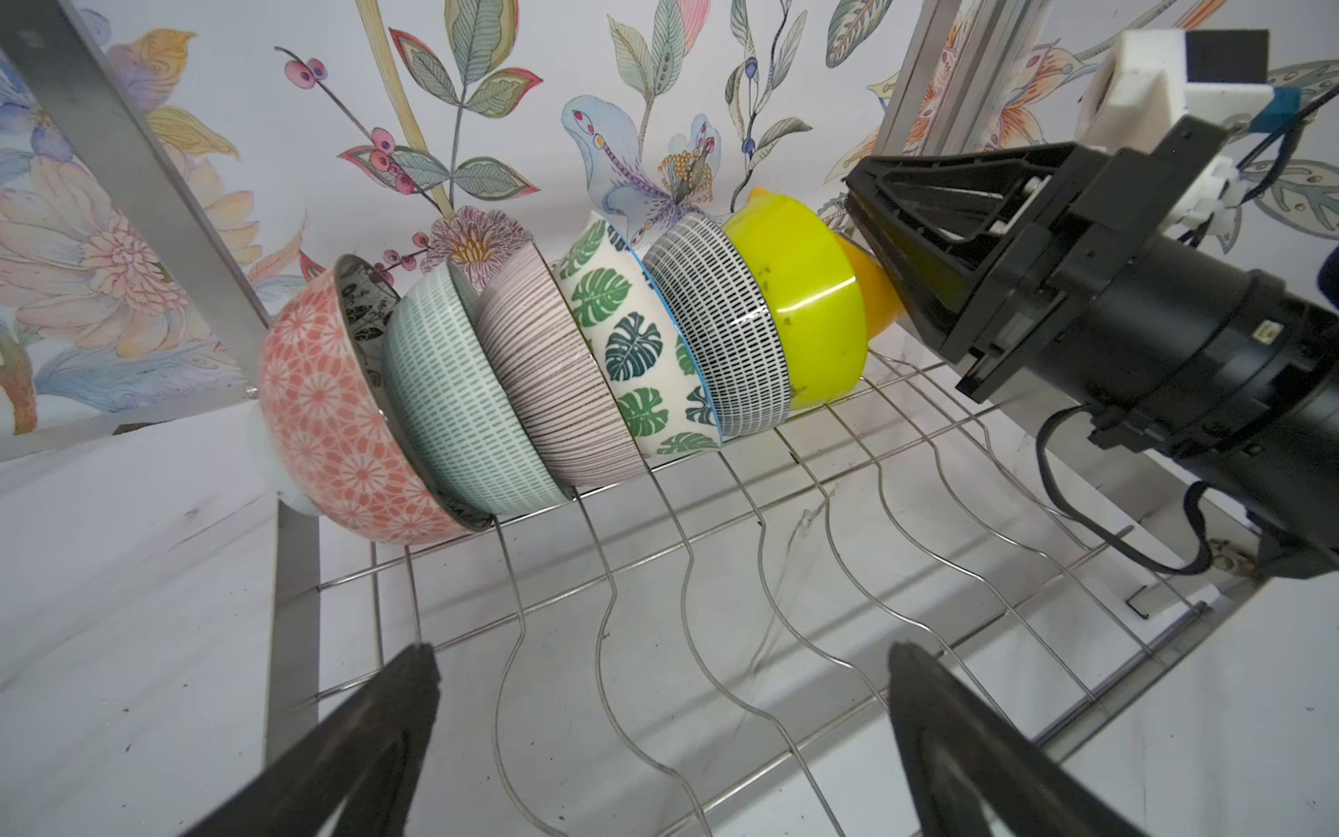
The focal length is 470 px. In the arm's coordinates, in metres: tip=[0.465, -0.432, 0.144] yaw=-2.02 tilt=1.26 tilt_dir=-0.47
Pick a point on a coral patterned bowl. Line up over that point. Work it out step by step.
Coral patterned bowl: pixel (332, 425)
Spot straight below the gripper: (637, 798)
Offset right in the picture: about -0.099 m
Offset up in the picture: about 0.069 m
Picture right, in the arm's axes = (cos(yaw), sin(yaw)) = (cos(-2.02), sin(-2.02)) = (-0.434, -0.901)
Picture up, in the arm's axes = (-sin(yaw), cos(yaw)) = (0.901, -0.434)
Move = offset right * picture right + offset up * picture up = -0.099 * (-0.434, -0.901) + 0.069 * (0.901, -0.434) = (0.105, 0.059) m
New position = tip + move = (0.465, -0.432) + (0.105, 0.059) = (0.570, -0.373) m
Distance to move = sqrt(0.105^2 + 0.059^2) = 0.120 m
Lined up already (within 0.02 m)? 0.120 >= 0.02, so no
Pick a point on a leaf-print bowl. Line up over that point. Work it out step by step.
Leaf-print bowl: pixel (648, 364)
Spot straight below the gripper: (637, 798)
Offset right in the picture: about -0.002 m
Offset up in the picture: about 0.110 m
Picture right, in the arm's axes = (cos(yaw), sin(yaw)) = (cos(-2.02), sin(-2.02)) = (-0.434, -0.901)
Picture up, in the arm's axes = (-sin(yaw), cos(yaw)) = (0.901, -0.434)
Move = offset right * picture right + offset up * picture up = -0.002 * (-0.434, -0.901) + 0.110 * (0.901, -0.434) = (0.100, -0.046) m
New position = tip + move = (0.465, -0.432) + (0.100, -0.046) = (0.565, -0.478) m
Distance to move = sqrt(0.100^2 + (-0.046)^2) = 0.110 m
Lined up already (within 0.02 m)? 0.110 >= 0.02, so no
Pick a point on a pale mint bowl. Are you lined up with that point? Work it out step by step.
Pale mint bowl: pixel (448, 396)
Spot straight below the gripper: (637, 798)
Offset right in the picture: about -0.070 m
Offset up in the picture: about 0.086 m
Picture right, in the arm's axes = (cos(yaw), sin(yaw)) = (cos(-2.02), sin(-2.02)) = (-0.434, -0.901)
Picture up, in the arm's axes = (-sin(yaw), cos(yaw)) = (0.901, -0.434)
Move = offset right * picture right + offset up * picture up = -0.070 * (-0.434, -0.901) + 0.086 * (0.901, -0.434) = (0.108, 0.026) m
New position = tip + move = (0.465, -0.432) + (0.108, 0.026) = (0.573, -0.406) m
Distance to move = sqrt(0.108^2 + 0.026^2) = 0.111 m
Lined up (within 0.02 m)? 0.111 >= 0.02, so no
